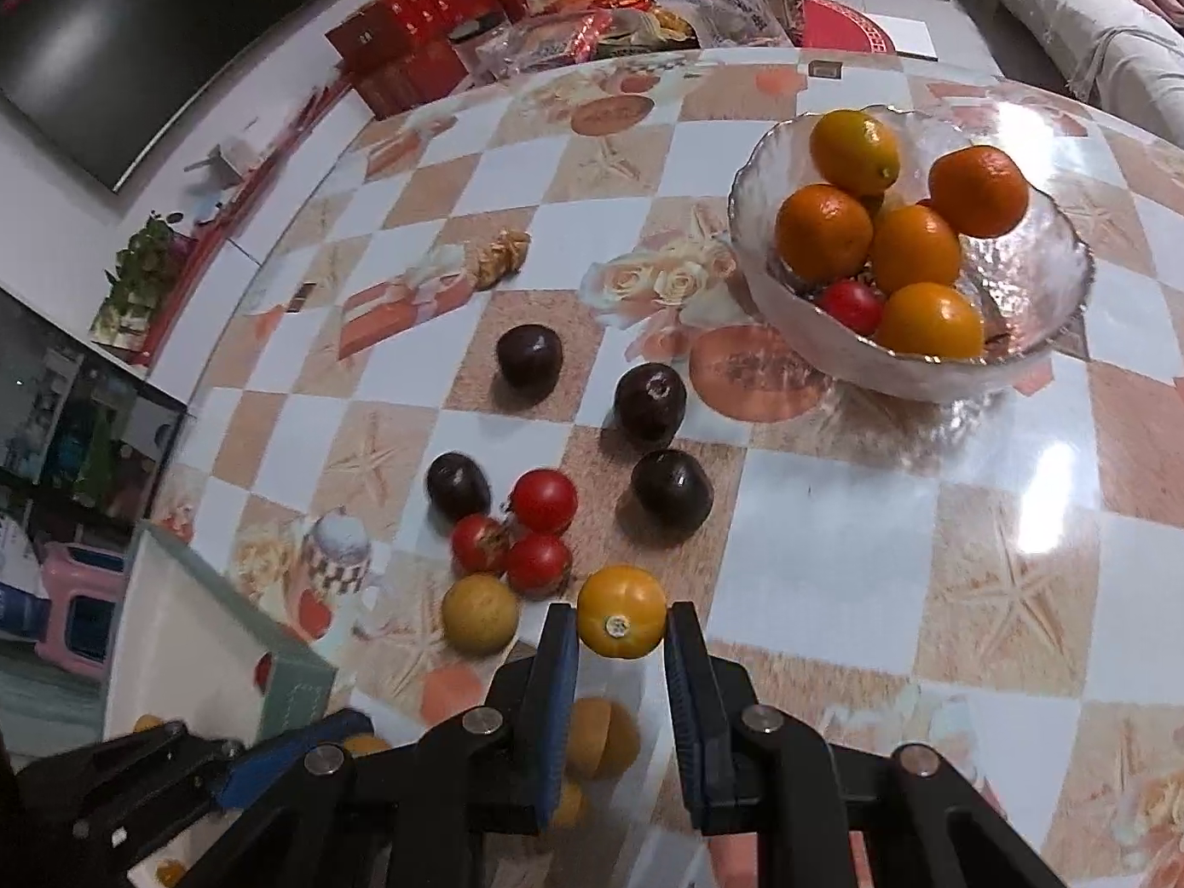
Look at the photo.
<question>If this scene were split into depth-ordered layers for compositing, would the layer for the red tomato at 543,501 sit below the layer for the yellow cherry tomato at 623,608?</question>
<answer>Yes.</answer>
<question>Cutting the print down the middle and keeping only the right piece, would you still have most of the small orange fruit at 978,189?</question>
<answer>Yes.</answer>
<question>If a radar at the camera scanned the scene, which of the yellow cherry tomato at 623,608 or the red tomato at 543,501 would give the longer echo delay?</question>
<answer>The red tomato.</answer>
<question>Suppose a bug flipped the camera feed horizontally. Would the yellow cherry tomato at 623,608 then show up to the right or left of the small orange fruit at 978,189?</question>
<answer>Right.</answer>
